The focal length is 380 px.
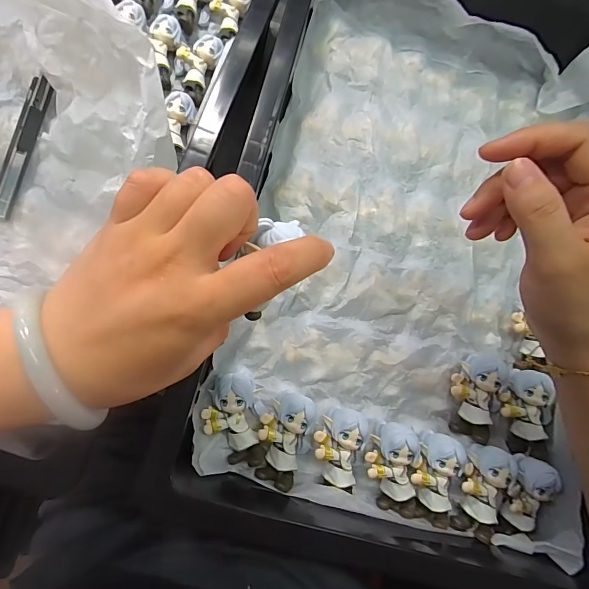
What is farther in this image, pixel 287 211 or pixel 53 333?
pixel 287 211

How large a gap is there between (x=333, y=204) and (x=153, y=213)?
0.201 m

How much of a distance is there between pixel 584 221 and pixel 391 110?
21.4 cm

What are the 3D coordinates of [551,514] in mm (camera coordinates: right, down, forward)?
(185, 161, 296)

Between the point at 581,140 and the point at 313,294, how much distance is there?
0.182 metres

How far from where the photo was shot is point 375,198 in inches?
12.97

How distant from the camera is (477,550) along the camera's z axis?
279 mm

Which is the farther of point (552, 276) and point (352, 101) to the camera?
point (352, 101)

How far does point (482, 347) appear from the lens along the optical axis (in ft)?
1.082

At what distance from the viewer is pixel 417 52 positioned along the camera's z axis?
1.175 ft

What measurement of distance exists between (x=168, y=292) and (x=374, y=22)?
1.139ft

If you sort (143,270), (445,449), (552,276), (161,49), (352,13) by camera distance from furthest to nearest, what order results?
(352,13) > (161,49) > (445,449) > (552,276) > (143,270)

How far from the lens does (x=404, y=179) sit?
34.0 cm

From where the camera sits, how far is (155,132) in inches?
9.44

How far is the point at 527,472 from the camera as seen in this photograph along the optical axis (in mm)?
291

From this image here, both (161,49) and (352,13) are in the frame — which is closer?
(161,49)

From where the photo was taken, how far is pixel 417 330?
319mm

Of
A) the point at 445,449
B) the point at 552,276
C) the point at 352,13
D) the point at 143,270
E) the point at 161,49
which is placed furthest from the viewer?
the point at 352,13

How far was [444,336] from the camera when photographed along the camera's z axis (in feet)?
1.050

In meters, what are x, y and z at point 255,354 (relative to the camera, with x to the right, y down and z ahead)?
(-0.031, 0.046, 0.288)

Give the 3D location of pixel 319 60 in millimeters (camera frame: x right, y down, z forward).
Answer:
(21, -211, 344)

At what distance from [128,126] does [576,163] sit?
0.807ft

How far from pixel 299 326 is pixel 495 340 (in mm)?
166
